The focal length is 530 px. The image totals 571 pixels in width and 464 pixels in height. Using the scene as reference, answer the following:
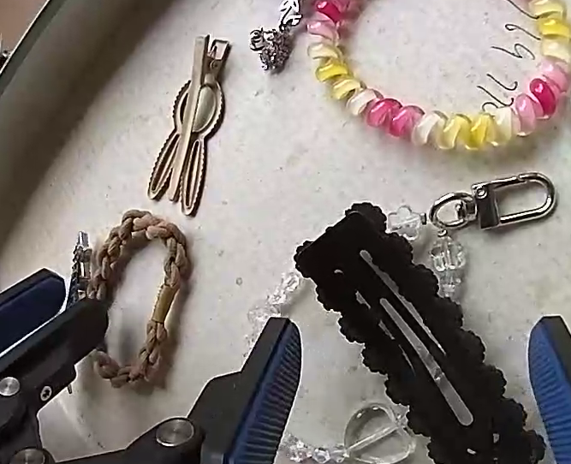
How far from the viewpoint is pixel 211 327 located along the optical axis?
16.8cm

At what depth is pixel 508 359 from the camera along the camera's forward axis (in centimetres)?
12.9

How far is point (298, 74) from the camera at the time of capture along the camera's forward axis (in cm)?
15.2

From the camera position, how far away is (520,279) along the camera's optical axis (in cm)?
12.7

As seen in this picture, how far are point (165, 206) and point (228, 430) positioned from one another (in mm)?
102

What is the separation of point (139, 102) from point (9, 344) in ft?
0.319

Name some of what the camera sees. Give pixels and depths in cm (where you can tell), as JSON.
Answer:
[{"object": "black scalloped snap clip", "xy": [419, 351], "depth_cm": 12.9}, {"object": "pink-and-yellow spiral bracelet", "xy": [440, 34]}]

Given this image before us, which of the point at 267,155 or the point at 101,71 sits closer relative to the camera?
the point at 267,155

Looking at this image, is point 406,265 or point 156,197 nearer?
point 406,265

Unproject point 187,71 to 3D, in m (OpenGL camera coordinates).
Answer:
(-0.035, 0.053, -0.171)

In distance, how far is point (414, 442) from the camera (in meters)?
0.140

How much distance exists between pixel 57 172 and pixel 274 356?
140 mm

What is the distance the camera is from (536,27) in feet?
0.399

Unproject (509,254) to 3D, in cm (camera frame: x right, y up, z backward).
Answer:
(5.8, -0.6, -12.7)

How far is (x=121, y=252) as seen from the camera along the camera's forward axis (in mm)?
184

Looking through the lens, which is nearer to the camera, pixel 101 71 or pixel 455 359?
pixel 455 359

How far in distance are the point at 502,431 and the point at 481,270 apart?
43mm

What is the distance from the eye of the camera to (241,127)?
161 mm
